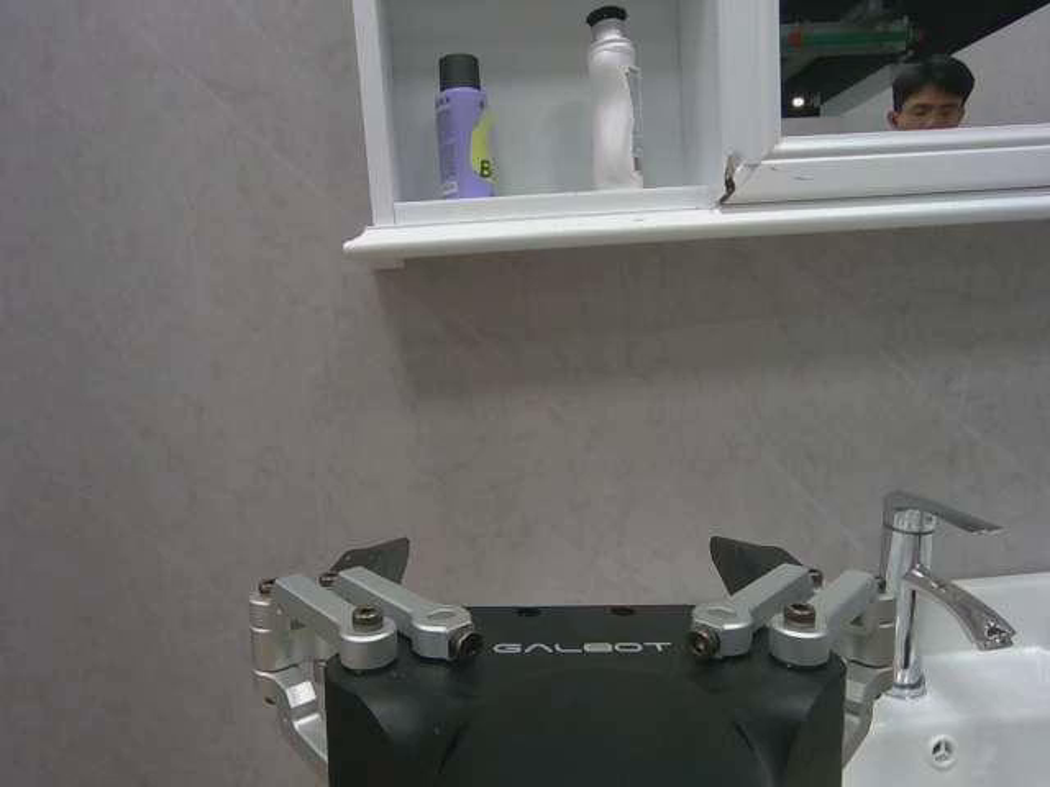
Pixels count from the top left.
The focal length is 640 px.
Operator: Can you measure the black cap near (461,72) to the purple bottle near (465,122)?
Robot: 0.041 m
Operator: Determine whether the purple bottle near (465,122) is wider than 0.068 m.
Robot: no
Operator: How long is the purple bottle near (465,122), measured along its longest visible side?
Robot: 0.116 m
